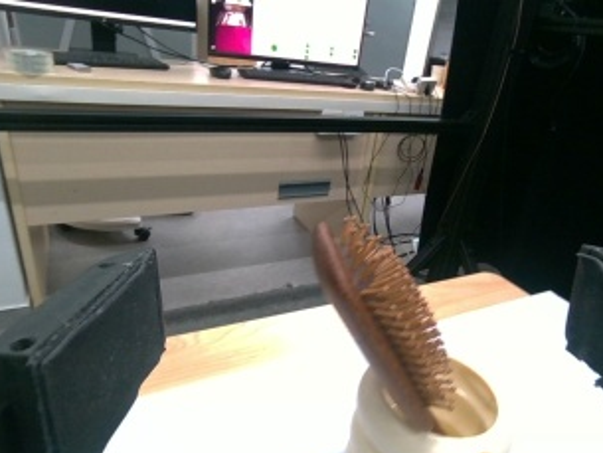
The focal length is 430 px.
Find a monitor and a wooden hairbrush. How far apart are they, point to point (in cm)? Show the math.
Monitor: at (281, 32), depth ≈ 159.4 cm
Wooden hairbrush: at (368, 285), depth ≈ 20.5 cm
Offset in the image plane ≈ 80.1 cm
Depth offset = 159.4 - 20.5 = 138.9 cm
Distance = sqrt(offset in the image plane^2 + depth offset^2) = sqrt(80.1^2 + 138.9^2) = 160.3 cm
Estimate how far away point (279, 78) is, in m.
1.503
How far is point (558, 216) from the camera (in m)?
1.417
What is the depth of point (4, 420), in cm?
5.6
